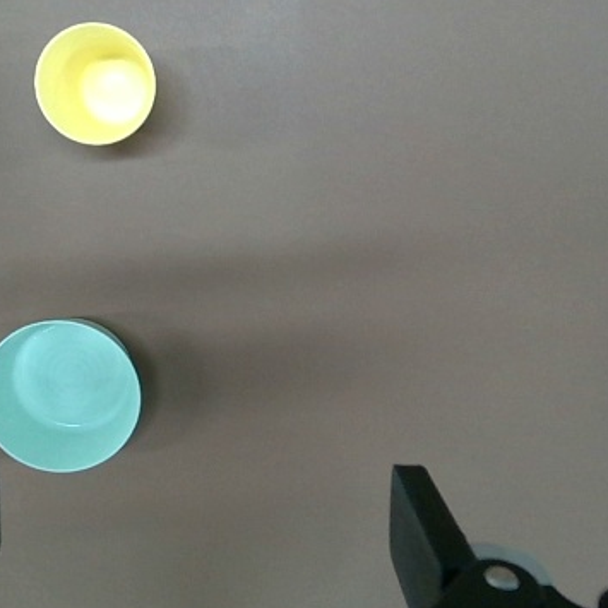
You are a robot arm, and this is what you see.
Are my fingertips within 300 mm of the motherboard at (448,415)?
Not in this picture.

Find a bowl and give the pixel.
(60,396)

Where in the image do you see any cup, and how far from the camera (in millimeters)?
(96,86), 489 mm

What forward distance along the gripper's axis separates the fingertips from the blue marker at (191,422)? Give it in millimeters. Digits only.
No blue marker visible.

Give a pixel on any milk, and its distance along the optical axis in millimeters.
Milk not found.

